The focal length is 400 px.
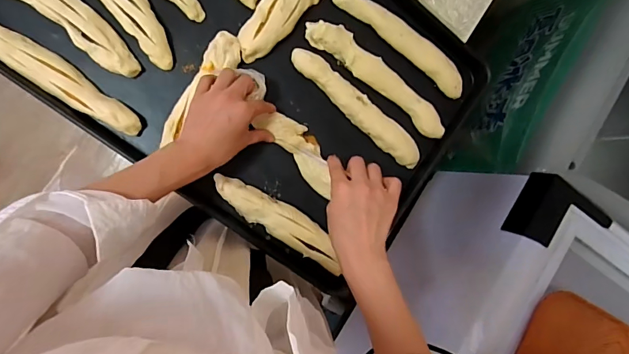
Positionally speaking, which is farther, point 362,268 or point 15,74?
point 15,74

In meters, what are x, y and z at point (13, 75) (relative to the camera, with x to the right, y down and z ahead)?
(-0.352, -0.119, 0.489)

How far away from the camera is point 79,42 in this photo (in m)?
0.492

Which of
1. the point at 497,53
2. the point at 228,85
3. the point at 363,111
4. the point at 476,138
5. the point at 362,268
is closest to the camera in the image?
the point at 362,268

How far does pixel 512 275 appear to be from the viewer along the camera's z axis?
55.2 cm

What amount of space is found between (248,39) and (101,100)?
0.194 m

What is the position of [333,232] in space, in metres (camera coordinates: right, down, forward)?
(0.022, 0.059, 0.435)

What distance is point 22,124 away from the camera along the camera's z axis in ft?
4.184

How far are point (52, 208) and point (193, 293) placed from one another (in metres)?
0.137

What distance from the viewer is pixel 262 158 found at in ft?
1.802

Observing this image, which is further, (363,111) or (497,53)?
(497,53)

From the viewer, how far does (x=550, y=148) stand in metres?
0.708

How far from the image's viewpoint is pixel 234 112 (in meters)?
0.458

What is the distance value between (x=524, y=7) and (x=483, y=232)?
2.330 feet

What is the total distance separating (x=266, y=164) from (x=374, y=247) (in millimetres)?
204

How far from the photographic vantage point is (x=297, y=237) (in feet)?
1.759

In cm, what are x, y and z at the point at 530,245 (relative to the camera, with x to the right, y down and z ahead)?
(30.6, 9.7, 56.1)

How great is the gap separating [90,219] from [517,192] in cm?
58.3

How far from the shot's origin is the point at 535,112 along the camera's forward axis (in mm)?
757

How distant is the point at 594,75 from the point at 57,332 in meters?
0.851

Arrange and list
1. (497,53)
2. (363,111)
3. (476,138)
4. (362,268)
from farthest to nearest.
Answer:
(497,53) → (476,138) → (363,111) → (362,268)

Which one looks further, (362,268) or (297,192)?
(297,192)

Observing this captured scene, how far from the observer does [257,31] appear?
0.522 m
